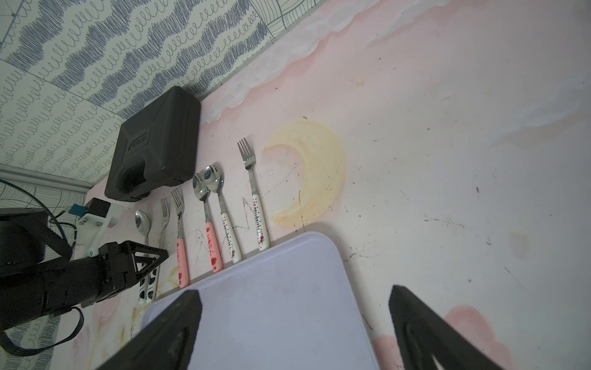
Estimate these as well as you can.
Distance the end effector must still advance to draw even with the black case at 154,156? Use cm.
30

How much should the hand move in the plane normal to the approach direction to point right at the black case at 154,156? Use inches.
left: 10 and down: 2

